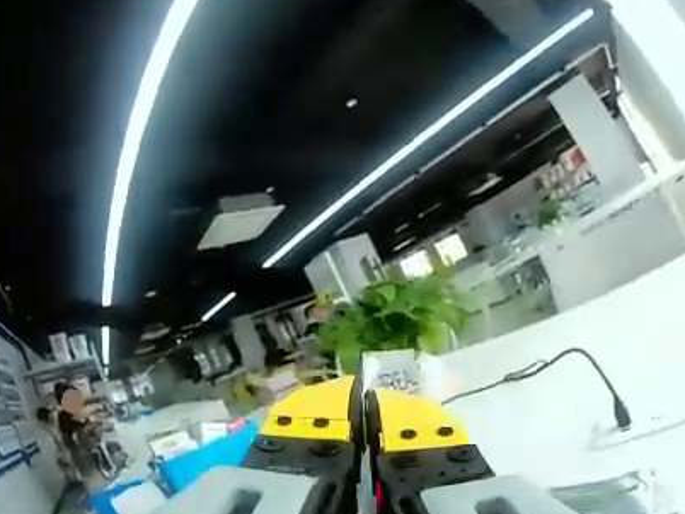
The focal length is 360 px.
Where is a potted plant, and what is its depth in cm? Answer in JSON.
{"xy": [399, 314], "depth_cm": 74.6}
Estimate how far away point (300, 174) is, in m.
3.93
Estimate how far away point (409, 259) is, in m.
5.53
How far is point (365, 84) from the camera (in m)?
3.03
